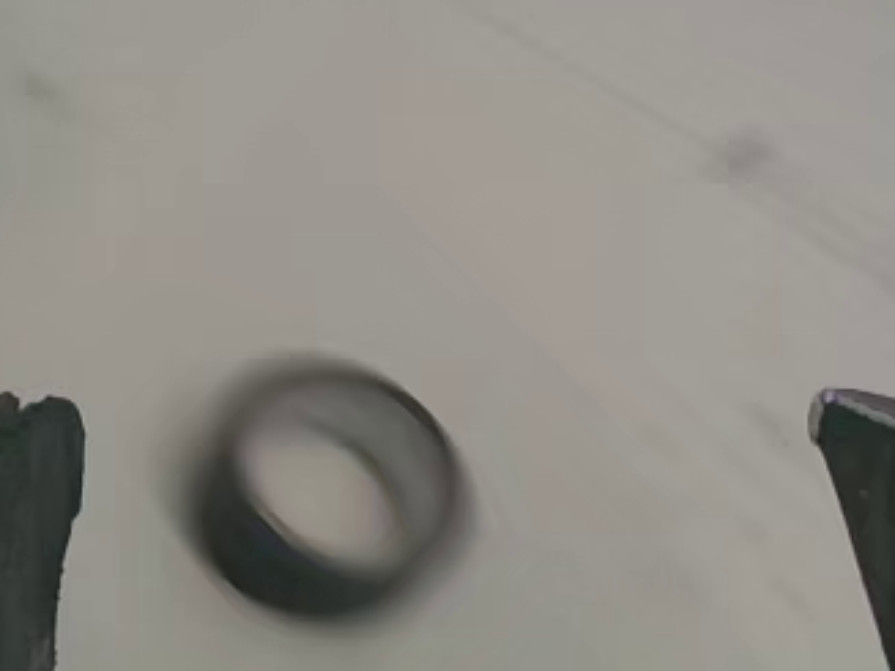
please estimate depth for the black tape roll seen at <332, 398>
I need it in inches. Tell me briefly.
From the viewpoint of this photo, the black tape roll seen at <332, 398> is 9in away.
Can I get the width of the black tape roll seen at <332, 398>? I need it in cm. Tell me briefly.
The black tape roll seen at <332, 398> is approximately 5cm in width.
